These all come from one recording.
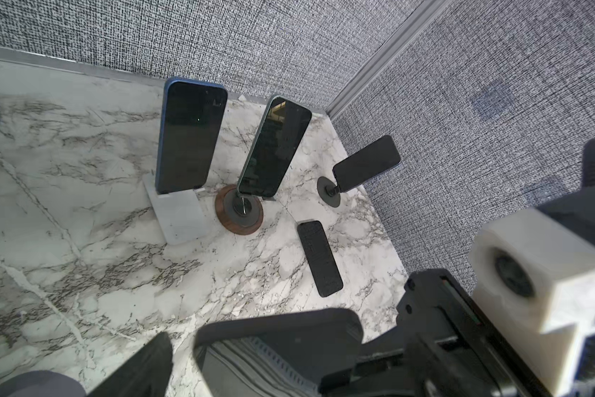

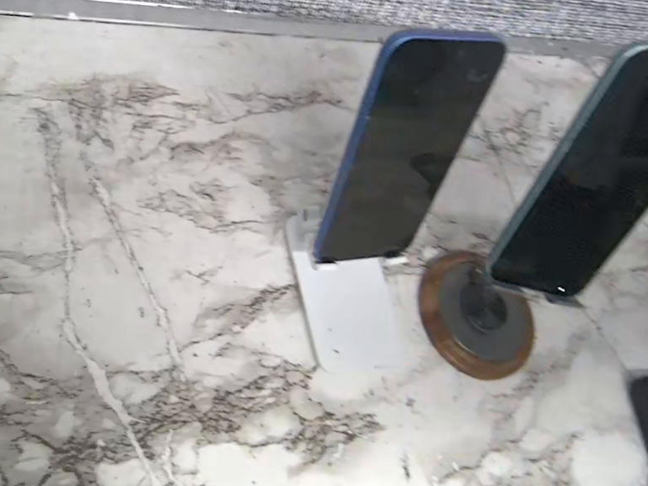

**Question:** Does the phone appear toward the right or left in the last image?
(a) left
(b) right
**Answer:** b

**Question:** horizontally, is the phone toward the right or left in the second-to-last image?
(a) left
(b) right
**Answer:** a

